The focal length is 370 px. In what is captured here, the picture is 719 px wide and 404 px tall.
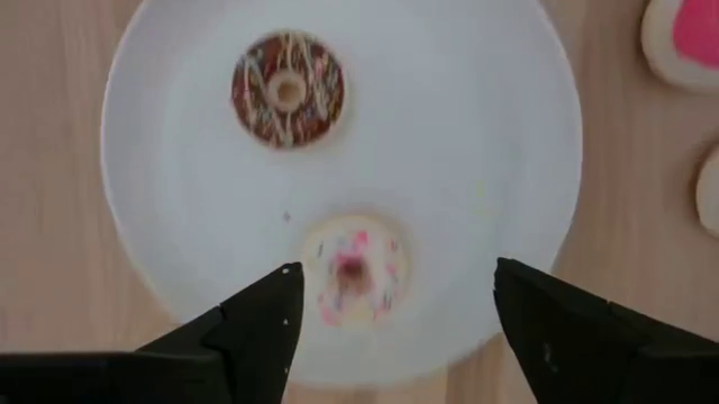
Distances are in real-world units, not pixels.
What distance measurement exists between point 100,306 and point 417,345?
16.6cm

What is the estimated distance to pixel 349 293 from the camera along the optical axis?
0.532 feet

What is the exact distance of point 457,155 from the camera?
15.6cm

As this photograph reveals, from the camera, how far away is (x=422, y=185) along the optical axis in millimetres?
158

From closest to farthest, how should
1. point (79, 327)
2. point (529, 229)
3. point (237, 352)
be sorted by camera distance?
point (237, 352) < point (529, 229) < point (79, 327)

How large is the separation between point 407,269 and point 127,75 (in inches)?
5.74

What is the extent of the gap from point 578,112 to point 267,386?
0.163 meters

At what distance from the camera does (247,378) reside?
0.068m

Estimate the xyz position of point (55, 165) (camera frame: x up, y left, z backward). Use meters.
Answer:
(0.020, 0.151, -0.177)

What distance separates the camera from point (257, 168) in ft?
0.533

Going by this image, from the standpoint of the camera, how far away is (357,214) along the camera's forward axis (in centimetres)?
16.2

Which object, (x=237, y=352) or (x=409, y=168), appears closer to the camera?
(x=237, y=352)

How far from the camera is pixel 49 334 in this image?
19.4cm

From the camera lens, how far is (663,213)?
0.541 feet

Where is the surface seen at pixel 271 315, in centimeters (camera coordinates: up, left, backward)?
(-2.4, 2.0, -7.9)

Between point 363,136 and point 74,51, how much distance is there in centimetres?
14.1

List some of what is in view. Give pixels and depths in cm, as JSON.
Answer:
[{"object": "round white plate", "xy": [507, 124], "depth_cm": 15.7}, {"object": "brown mini donut", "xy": [290, 91], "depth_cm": 14.6}, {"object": "white sprinkled mini donut", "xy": [351, 269], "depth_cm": 16.2}]

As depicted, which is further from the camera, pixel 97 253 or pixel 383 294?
pixel 97 253
